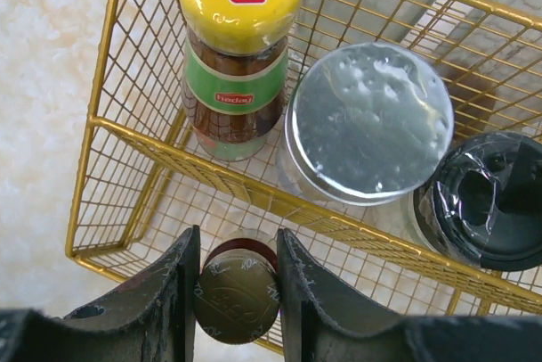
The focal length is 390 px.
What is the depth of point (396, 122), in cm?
13.0
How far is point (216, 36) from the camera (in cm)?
9.9
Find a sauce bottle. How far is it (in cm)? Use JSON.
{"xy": [238, 54], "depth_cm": 10.8}
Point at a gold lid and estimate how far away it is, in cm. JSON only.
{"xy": [235, 298], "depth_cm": 11.9}
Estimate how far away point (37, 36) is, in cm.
33.6
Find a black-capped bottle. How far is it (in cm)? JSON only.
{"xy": [505, 198], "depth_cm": 16.1}
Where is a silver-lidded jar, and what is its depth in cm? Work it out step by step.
Location: (368, 119)
Opposite edges: (285, 120), (451, 127)
Span in the image = √((451 − 285)² + (127 − 120)²) = 166 px
Actual span ≈ 5.7 cm
Distance from the camera = focal length × actual span ÷ span in the image = 390 × 5.7 ÷ 166 = 13.4 cm
